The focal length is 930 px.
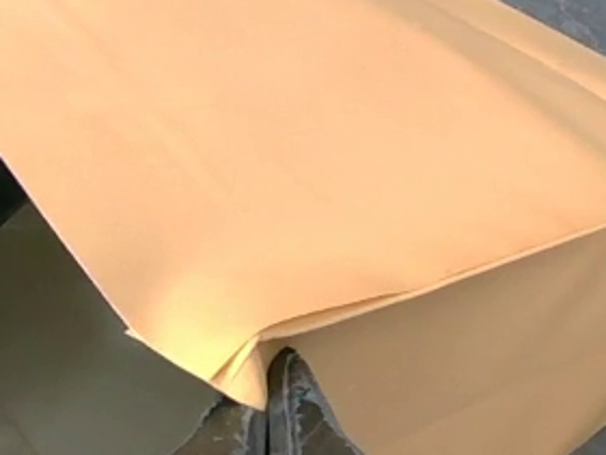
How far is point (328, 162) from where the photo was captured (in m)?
0.17

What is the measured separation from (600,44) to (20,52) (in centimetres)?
33.3

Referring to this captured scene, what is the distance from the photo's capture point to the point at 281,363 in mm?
131

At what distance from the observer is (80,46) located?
175 mm

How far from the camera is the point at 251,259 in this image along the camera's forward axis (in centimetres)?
14.1

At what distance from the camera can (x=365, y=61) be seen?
21.4 centimetres

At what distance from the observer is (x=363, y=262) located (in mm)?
150

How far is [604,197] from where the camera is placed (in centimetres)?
20.2

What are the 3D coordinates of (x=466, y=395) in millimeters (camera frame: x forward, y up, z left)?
(186, -34, -33)

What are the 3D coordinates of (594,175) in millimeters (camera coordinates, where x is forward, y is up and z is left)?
(210, 11, -65)

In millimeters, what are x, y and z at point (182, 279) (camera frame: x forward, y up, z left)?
(133, -8, 17)

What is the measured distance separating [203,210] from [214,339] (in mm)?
31

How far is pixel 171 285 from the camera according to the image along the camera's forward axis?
0.429 feet

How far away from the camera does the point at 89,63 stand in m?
0.17
